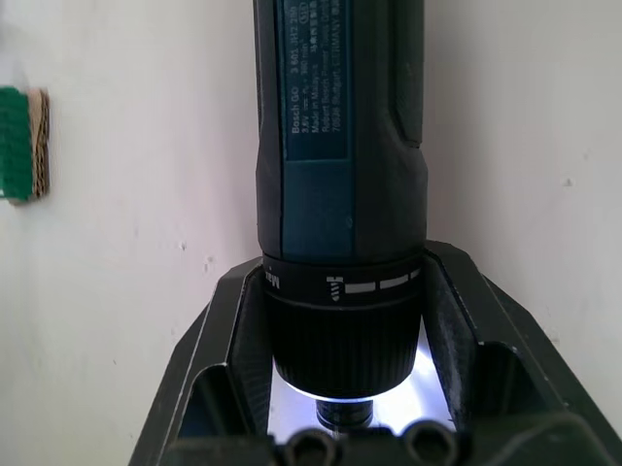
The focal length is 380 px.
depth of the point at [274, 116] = 73 mm
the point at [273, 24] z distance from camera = 70 mm
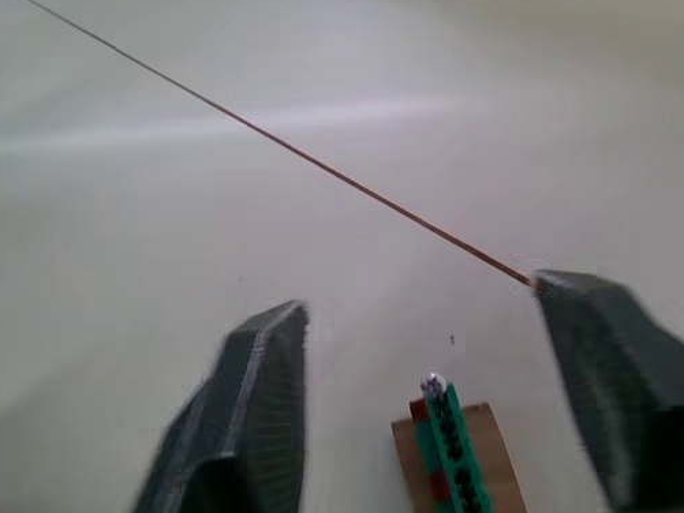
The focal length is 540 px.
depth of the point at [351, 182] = 222 mm
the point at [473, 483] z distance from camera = 111 mm
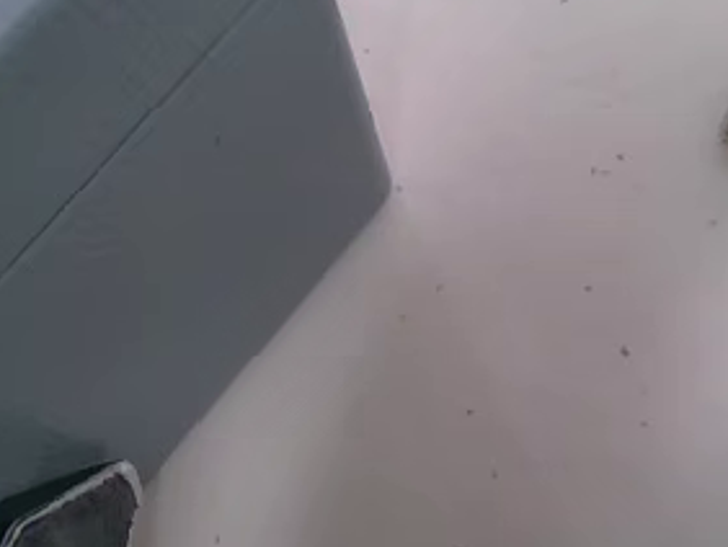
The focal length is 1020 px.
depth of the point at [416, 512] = 107 mm
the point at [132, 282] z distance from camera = 88 mm
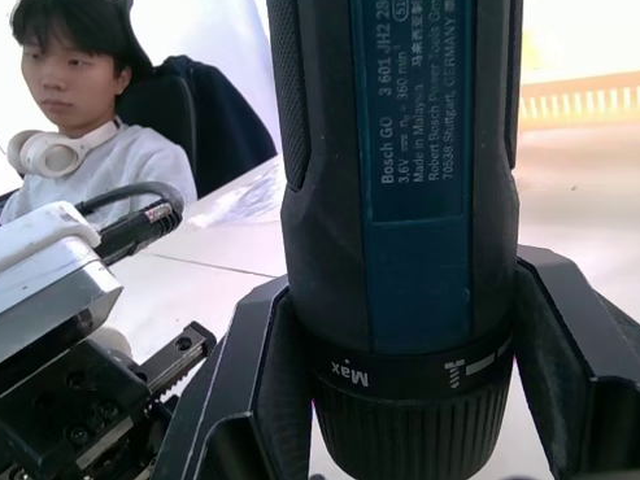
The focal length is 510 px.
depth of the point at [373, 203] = 65 mm
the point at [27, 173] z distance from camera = 999 mm
